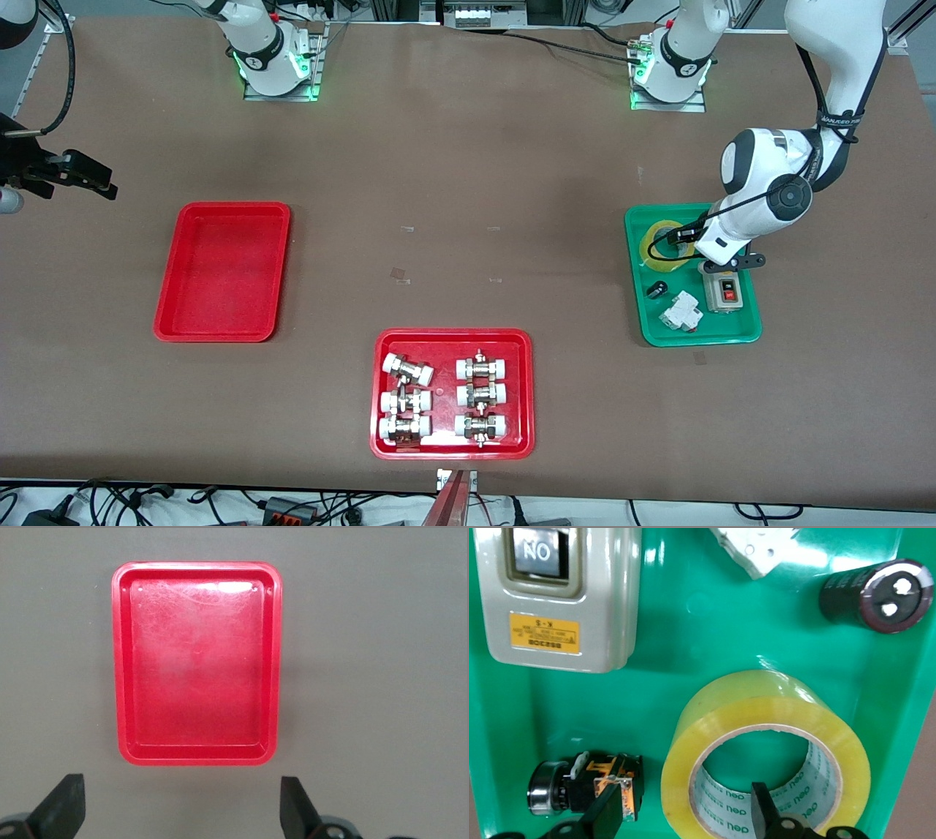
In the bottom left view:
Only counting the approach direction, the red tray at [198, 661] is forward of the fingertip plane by 40.0 cm.
